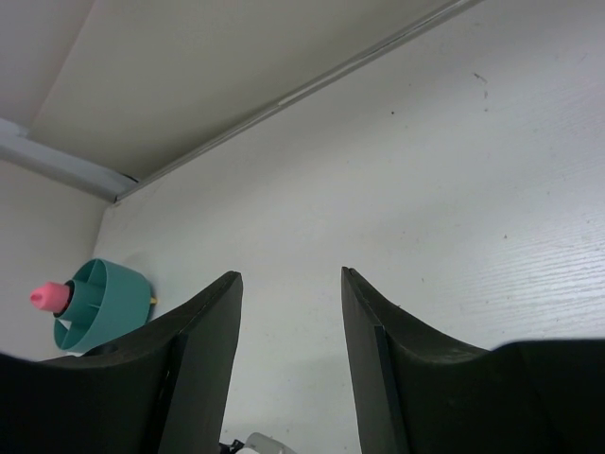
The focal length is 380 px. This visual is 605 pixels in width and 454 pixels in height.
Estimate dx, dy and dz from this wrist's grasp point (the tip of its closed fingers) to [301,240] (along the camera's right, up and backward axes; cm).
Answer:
(0.1, 0.4, -34.6)

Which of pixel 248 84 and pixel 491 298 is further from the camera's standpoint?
pixel 248 84

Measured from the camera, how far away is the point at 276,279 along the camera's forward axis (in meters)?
0.49

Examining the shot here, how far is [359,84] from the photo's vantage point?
548mm

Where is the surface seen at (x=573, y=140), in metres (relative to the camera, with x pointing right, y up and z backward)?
(0.253, 0.084, -0.347)

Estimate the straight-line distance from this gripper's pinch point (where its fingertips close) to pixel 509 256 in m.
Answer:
0.27

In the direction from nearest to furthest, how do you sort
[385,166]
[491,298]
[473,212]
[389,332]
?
[389,332]
[491,298]
[473,212]
[385,166]

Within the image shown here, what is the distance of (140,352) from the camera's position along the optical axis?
70mm

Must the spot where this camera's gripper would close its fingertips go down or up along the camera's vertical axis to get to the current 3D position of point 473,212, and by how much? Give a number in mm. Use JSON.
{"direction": "up", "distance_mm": 37}

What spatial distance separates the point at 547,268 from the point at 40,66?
2.571 feet

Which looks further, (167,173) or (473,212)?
(167,173)

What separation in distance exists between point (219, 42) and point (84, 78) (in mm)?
254

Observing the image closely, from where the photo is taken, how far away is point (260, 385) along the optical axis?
443 mm

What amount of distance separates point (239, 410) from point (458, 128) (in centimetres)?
41.9

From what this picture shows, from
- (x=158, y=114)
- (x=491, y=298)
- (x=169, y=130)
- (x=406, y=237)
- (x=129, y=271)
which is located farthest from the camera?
(x=169, y=130)

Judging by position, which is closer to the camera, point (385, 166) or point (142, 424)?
point (142, 424)

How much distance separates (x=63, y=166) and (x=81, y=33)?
43.2 cm

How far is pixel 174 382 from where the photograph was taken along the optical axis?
0.07 meters

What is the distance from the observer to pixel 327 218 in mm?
484

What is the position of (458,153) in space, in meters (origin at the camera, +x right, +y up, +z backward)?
(0.170, 0.084, -0.410)

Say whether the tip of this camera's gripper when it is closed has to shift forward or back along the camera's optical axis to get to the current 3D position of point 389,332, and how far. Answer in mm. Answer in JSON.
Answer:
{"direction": "back", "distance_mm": 66}

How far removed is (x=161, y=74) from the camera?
61.4 cm

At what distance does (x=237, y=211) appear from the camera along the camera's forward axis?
596 millimetres

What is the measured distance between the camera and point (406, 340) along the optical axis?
0.08 m

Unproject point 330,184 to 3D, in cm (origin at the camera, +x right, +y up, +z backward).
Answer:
(3.5, 6.0, -50.3)

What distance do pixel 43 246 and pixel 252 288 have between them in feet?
1.83

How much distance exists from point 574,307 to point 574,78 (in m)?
0.23
